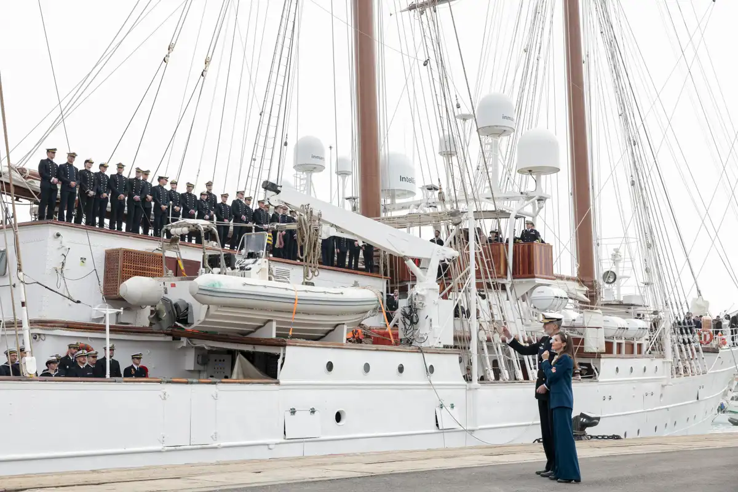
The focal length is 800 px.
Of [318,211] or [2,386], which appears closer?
[2,386]

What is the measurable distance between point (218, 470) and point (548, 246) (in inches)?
578

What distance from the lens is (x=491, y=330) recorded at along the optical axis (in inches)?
688

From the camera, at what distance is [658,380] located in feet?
75.3

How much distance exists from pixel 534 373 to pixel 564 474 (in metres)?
11.6

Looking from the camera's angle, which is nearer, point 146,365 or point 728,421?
point 146,365

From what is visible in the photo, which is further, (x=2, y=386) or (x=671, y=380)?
(x=671, y=380)

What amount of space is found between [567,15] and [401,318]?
24211 mm

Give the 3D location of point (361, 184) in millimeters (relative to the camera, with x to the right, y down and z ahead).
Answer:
(-196, -1716, 22156)

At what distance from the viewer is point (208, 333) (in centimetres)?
1337

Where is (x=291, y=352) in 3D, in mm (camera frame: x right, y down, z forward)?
(-1231, 1679, 12625)

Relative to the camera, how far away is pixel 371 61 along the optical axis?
22.6 meters

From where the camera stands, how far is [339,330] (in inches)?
553

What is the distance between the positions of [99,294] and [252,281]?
10.9 ft

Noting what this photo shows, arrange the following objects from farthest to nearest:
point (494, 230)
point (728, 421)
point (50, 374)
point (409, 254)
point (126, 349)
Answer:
point (728, 421)
point (494, 230)
point (409, 254)
point (126, 349)
point (50, 374)

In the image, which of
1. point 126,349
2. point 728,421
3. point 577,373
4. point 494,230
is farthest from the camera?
point 728,421

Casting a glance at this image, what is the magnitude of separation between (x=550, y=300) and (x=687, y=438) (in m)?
5.87

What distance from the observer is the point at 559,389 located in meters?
7.53

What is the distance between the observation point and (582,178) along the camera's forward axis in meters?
32.2

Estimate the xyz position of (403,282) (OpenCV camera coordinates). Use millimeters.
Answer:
(883, 947, 20641)

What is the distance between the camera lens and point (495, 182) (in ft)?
72.4

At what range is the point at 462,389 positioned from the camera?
15766mm

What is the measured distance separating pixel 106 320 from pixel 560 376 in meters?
7.11
